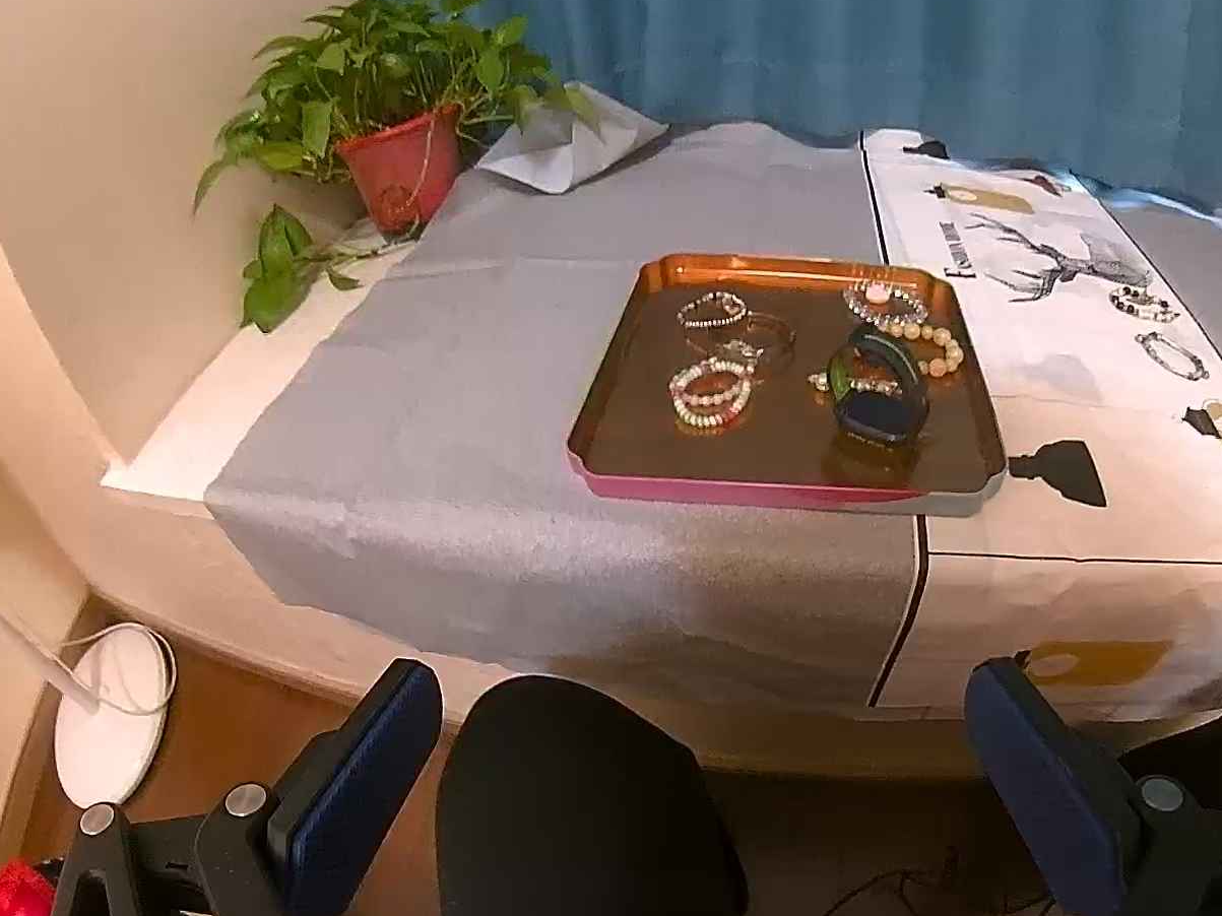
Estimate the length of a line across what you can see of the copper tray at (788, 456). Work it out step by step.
True size ≈ 25.9 cm
Opposite edges: (597, 372), (989, 394)
Apparent size = √((989 - 597)² + (394 - 372)²) = 393 px
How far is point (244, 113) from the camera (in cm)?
45.9
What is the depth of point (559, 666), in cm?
41.1
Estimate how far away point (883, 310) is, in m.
0.461
